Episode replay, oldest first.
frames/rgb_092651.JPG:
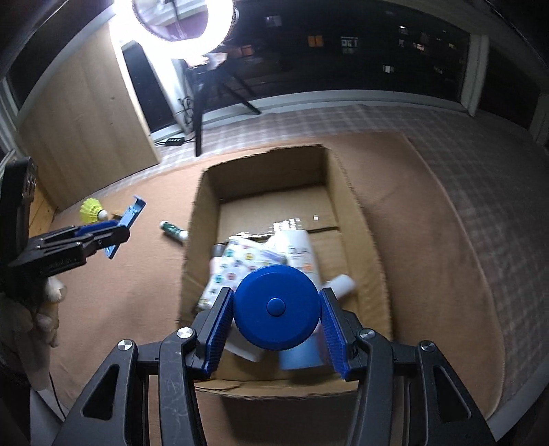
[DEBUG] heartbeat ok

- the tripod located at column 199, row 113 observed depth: 0.361 metres
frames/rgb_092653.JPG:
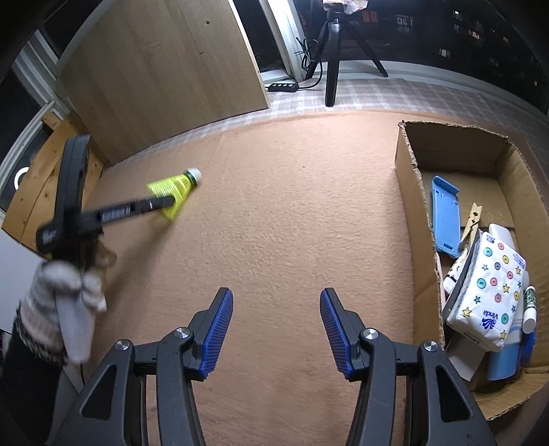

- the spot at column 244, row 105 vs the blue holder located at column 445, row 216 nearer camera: the blue holder located at column 445, row 216
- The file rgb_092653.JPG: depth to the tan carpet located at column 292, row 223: 0.221 metres
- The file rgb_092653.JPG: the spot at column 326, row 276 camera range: 0.187 metres
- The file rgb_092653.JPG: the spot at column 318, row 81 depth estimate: 0.337 metres
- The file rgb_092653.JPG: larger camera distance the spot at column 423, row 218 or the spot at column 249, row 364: the spot at column 249, row 364
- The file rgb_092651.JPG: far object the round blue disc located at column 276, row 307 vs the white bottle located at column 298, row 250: the white bottle
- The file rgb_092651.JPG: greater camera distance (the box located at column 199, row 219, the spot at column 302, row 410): the box located at column 199, row 219
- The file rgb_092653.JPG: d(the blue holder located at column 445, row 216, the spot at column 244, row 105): 0.373 metres
